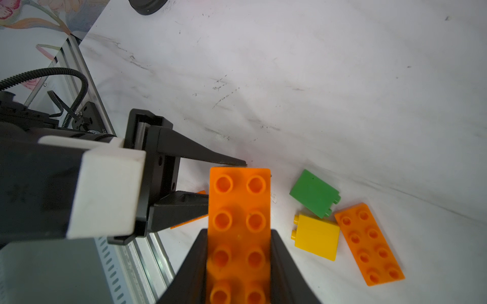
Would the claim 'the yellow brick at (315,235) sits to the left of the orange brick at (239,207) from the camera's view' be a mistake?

yes

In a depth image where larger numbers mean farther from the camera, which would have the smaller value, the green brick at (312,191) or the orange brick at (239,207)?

the orange brick

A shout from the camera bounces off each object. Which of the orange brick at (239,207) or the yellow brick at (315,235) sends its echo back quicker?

the orange brick

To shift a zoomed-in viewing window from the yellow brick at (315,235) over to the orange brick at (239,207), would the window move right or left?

left

